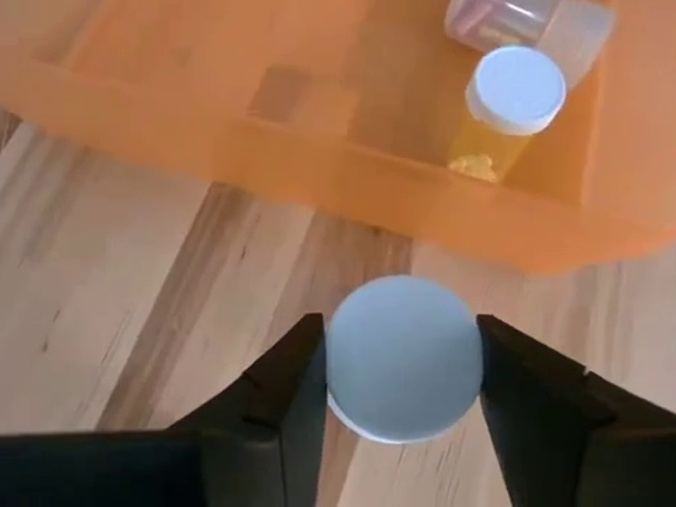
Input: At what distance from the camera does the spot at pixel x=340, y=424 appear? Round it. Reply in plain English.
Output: The camera is 16 centimetres from the spot at pixel x=340, y=424.
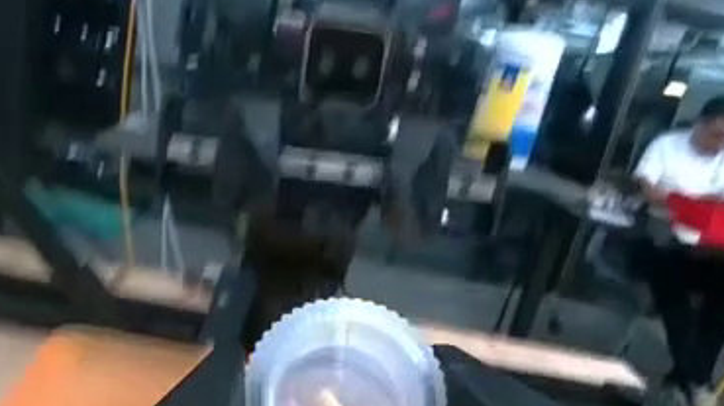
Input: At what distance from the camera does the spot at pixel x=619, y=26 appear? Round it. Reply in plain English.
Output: The camera is 352 centimetres from the spot at pixel x=619, y=26.
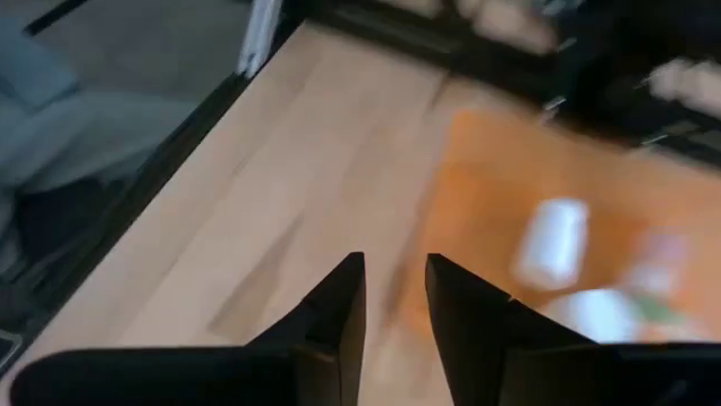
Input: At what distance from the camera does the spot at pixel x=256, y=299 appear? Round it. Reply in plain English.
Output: The camera is 28 centimetres from the spot at pixel x=256, y=299.
